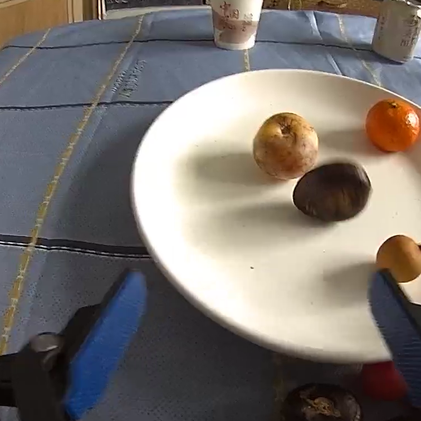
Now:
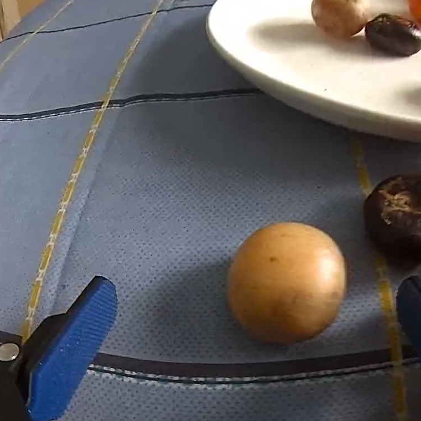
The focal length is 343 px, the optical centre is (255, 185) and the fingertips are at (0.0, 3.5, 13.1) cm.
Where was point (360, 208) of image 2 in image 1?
[278, 410]
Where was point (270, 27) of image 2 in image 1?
[207, 157]
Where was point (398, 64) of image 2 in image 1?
[335, 232]
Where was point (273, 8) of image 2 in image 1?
[213, 127]
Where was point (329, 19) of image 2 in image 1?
[272, 166]
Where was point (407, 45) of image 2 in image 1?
[350, 204]
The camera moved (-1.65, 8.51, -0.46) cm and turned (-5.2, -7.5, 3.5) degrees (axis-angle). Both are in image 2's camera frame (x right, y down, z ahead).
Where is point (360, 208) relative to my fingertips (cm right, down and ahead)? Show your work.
Match in image 1: (278, 410)
Lens distortion: too large to triangulate
Estimated depth ≈ 15.4 cm
Right of the camera ≈ 4.9 cm
Down from the camera ≈ 1.1 cm
From the fingertips = (right, down, depth) - fingertips = (4.9, 1.1, 15.4) - (0.0, 3.5, 13.1) = (4.9, -2.4, 2.3) cm
Between the fingers? no
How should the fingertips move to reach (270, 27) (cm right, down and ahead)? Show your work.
Match in image 1: (207, 157)
Lens distortion: too large to triangulate
Estimated depth ≈ 25.2 cm
Right of the camera ≈ 1.2 cm
Down from the camera ≈ -12.6 cm
From the fingertips = (right, down, depth) - fingertips = (1.2, -12.6, 25.2) - (0.0, 3.5, 13.1) = (1.2, -16.1, 12.1) cm
Between the fingers? no
